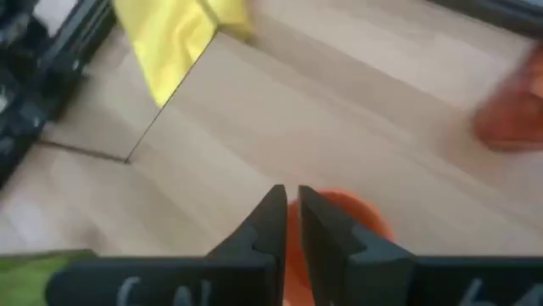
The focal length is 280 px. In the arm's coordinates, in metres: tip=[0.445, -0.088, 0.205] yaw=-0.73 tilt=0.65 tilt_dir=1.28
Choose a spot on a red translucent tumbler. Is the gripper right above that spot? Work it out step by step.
Red translucent tumbler: at (509, 119)
Going straight down, the gripper lands at: (338, 209)
Error right in the image ≈ 0.146 m
Error up in the image ≈ 0.071 m
Image right, in the arm's axes = (cos(yaw), sin(yaw)) = (cos(-0.73), sin(-0.73)) = (0.745, -0.667)
Image up, in the arm's axes = (-sin(yaw), cos(yaw)) = (0.667, 0.745)
Move = error right × image right + error up × image up = 0.146 × (0.745, -0.667) + 0.071 × (0.667, 0.745) = (0.156, -0.044) m
Target = tip + move = (0.445, -0.088) + (0.156, -0.044) = (0.601, -0.132) m
Length of the move = √(0.156² + (-0.044)²) = 0.162 m
Lined up (within 0.02 m)? 0.162 ≥ 0.02, so no
